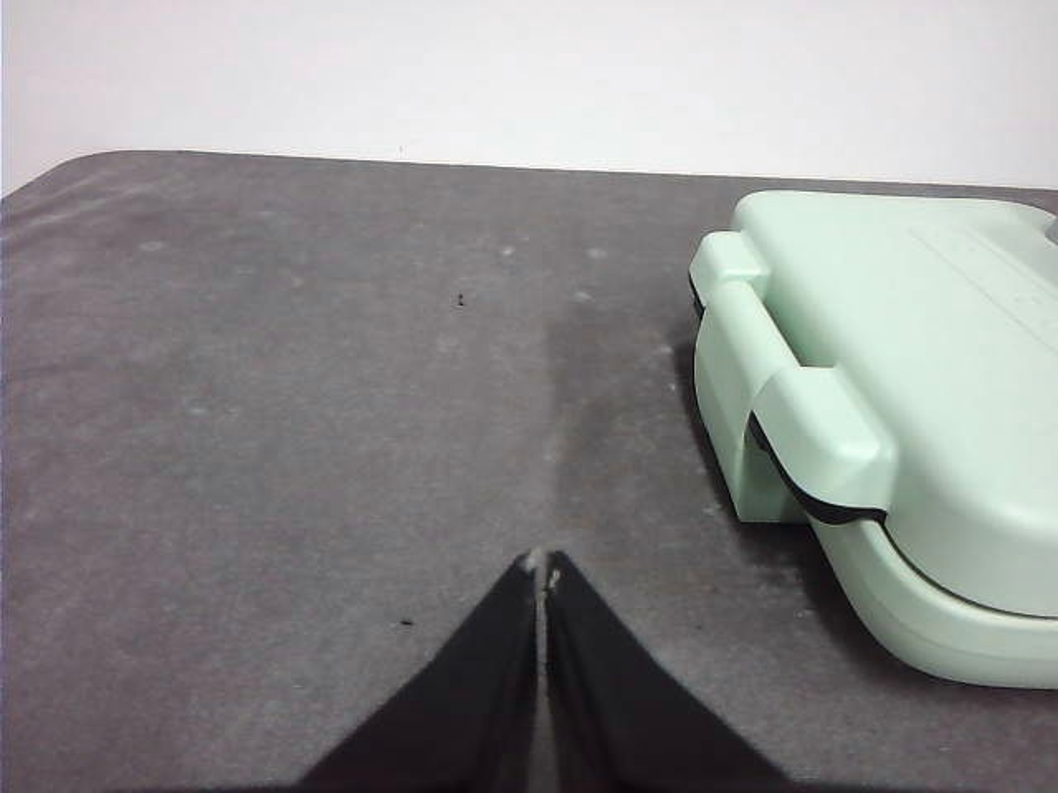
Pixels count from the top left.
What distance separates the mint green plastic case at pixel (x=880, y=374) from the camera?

around 24 centimetres

